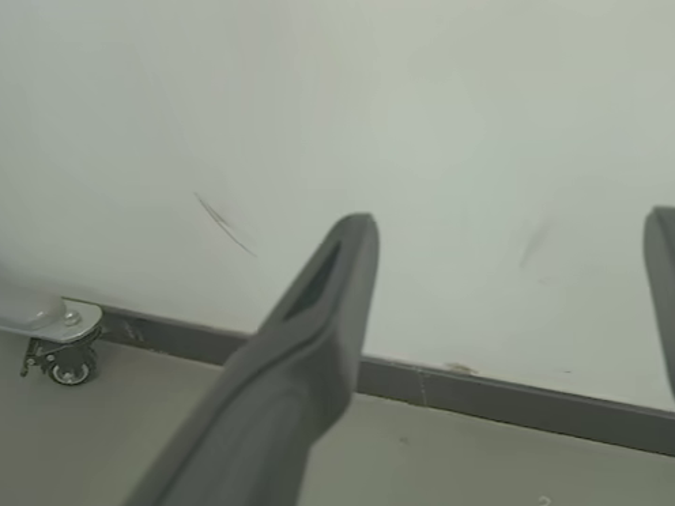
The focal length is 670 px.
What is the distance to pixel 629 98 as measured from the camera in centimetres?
33.8

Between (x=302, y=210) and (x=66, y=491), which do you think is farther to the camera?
(x=66, y=491)

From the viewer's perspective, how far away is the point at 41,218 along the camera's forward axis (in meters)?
0.663

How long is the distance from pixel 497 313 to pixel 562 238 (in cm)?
9.0

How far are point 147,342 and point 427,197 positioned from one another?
0.367 meters

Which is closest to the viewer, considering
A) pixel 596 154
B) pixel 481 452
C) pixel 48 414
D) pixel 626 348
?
pixel 596 154

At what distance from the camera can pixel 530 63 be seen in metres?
0.354

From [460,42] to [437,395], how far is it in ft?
0.990

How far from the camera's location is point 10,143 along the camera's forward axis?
2.016ft

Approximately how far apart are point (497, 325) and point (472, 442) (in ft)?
0.343

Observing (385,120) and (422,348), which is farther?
(422,348)

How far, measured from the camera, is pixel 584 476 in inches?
19.00

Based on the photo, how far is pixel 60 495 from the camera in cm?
59.1

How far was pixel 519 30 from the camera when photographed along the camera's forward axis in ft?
1.135

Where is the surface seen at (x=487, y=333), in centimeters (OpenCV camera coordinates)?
(11.3, 6.1, 49.9)

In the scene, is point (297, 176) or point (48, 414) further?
point (48, 414)

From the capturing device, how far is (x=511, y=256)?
444mm

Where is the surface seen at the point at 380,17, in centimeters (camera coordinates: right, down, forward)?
(2.5, -13.6, 38.1)

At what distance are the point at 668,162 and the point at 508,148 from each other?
0.309 feet

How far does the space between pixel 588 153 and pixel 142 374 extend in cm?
48.1

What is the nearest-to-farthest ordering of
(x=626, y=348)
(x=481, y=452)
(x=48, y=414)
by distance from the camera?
(x=626, y=348) < (x=481, y=452) < (x=48, y=414)

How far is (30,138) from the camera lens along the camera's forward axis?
59.8cm

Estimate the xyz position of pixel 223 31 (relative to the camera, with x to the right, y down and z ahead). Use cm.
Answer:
(-7.0, -14.1, 44.2)
